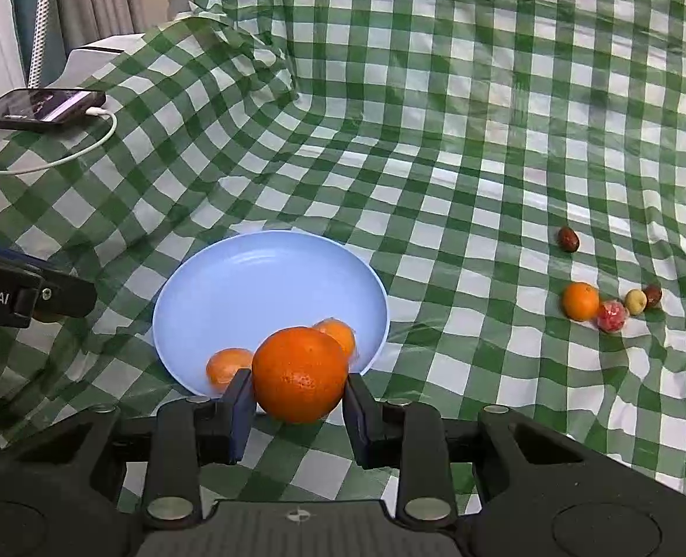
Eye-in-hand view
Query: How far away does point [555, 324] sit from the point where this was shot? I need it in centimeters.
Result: About 38.7 cm.
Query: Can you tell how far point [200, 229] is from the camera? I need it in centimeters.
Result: About 46.8 cm.
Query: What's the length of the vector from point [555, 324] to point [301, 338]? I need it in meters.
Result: About 0.330 m.
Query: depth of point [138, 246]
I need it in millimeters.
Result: About 415 mm.
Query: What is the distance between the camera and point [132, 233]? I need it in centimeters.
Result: About 39.3 cm.
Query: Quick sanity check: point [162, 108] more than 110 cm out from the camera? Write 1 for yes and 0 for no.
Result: 0
